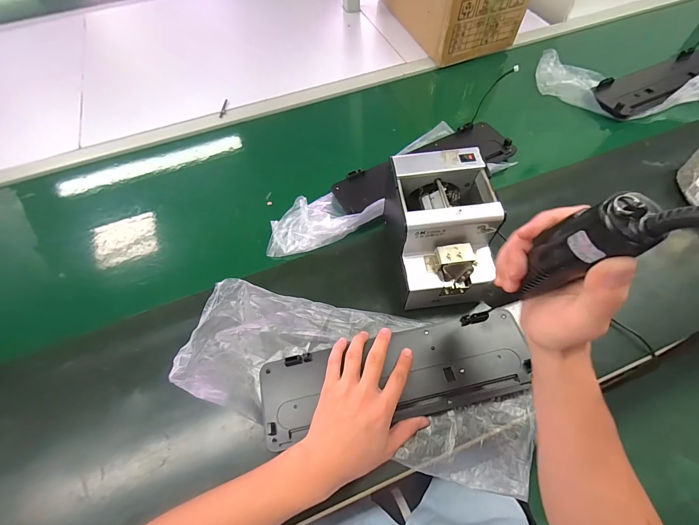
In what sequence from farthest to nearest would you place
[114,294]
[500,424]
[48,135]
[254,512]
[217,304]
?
[114,294] > [48,135] > [217,304] > [500,424] > [254,512]

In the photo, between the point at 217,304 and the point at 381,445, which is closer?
the point at 381,445

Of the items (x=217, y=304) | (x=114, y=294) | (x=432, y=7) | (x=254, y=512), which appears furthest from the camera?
(x=114, y=294)

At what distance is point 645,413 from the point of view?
973 mm

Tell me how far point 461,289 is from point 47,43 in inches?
54.49

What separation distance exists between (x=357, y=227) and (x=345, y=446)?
0.33 meters

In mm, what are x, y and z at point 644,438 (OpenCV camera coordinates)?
(889, 529, 960)

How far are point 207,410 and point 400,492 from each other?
331 mm

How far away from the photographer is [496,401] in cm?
42.0

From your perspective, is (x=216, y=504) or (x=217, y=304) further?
(x=217, y=304)

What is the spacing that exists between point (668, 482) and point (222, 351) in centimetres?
127.6

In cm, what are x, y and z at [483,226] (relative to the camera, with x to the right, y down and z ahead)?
(17.1, -4.6, 40.6)

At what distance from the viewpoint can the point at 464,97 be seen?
0.89 m

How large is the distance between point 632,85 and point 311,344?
94.5 centimetres

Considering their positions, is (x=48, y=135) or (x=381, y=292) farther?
(x=48, y=135)

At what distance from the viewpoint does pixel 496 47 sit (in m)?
0.79

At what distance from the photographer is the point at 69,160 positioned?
680 millimetres

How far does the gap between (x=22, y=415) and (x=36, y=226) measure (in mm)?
544

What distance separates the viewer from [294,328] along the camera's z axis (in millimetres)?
467

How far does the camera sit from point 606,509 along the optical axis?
0.29 m

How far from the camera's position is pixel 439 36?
2.425 feet

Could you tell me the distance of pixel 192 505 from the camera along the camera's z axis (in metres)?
0.33

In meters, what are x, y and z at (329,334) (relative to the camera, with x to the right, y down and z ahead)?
(-0.029, 0.107, 0.470)
